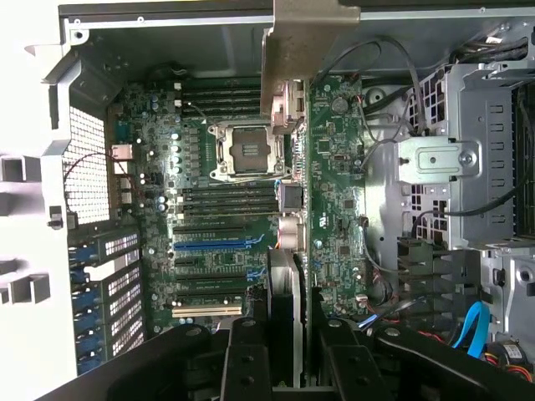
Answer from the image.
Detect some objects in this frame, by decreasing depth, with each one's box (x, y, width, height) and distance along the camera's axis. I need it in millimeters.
1. black cable: [363, 85, 49, 30], 420 mm
2. black cable: [361, 75, 51, 14], 420 mm
3. green circuit board: [308, 76, 61, 240], 414 mm
4. green circuit board: [115, 79, 163, 256], 413 mm
5. blue expansion slot: [174, 235, 90, 16], 412 mm
6. black memory slot: [173, 226, 74, 9], 410 mm
7. black cable: [310, 40, 72, 48], 391 mm
8. metal bracket: [397, 136, 84, 48], 336 mm
9. blue expansion slot: [76, 334, 27, 21], 300 mm
10. blue expansion slot: [78, 355, 24, 20], 293 mm
11. blue expansion slot: [72, 289, 27, 23], 292 mm
12. blue expansion slot: [74, 309, 28, 25], 292 mm
13. blue expansion slot: [69, 246, 29, 16], 284 mm

